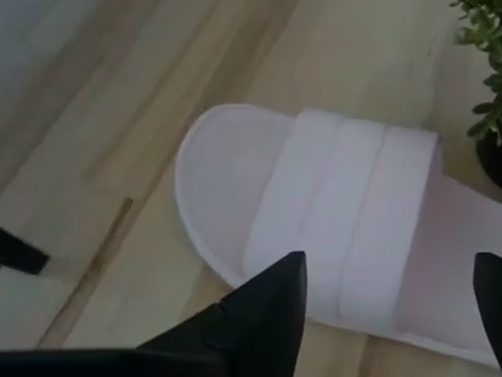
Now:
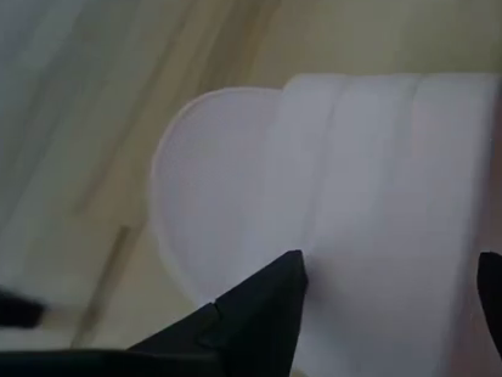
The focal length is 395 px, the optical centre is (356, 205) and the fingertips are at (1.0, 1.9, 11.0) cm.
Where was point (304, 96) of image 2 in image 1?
[310, 127]
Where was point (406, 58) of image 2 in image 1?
[366, 104]
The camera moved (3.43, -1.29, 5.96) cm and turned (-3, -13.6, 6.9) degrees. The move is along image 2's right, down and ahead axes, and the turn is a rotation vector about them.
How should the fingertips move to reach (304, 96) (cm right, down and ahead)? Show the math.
In image 1: (310, 127)
Lens distortion: small
With the camera's turn undone = (310, 127) rotated by (3, 13.6, -6.9) degrees = (394, 106)
Disparity in x = 394 - 304 = 90 px
Pixels from centre = 394 - 356 = 38 px
Depth = (focal length · move right - pixels from centre · move ahead) / disparity = (395 · 3.43 - 38 · 5.96) / 90 = (1354.85 - 226.48) / 90 = 1128.37 / 90 = 12.5 cm
Right of the camera = (x - centre x) · depth / focal length = (304 - 356) · 12.5 / 395 = -1.6 cm
Down from the camera = (y - centre y) · depth / focal length = (96 - 205) · 12.5 / 395 = -3.4 cm
From the fingertips = (right, down, depth) - fingertips = (-1.6, -3.4, 12.5) - (1.0, 1.9, 11.0) = (-2.6, -5.3, 1.5) cm
Would closing now pinch that exact spot? no
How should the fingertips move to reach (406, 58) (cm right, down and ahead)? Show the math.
In image 1: (366, 104)
Lens distortion: small
With the camera's turn undone = (366, 104) rotated by (3, 13.6, -6.9) degrees = (449, 72)
Disparity in x = 449 - 406 = 43 px
Pixels from centre = 449 - 356 = 93 px
Depth = (focal length · move right - pixels from centre · move ahead) / disparity = (395 · 3.43 - 93 · 5.96) / 43 = (1354.85 - 554.28) / 43 = 800.57 / 43 = 18.6 cm
Right of the camera = (x - centre x) · depth / focal length = (406 - 356) · 18.6 / 395 = 2.4 cm
Down from the camera = (y - centre y) · depth / focal length = (58 - 205) · 18.6 / 395 = -6.9 cm
From the fingertips = (right, down, depth) - fingertips = (2.4, -6.9, 18.6) - (1.0, 1.9, 11.0) = (1.4, -8.8, 7.6) cm
Would closing now pinch that exact spot? no
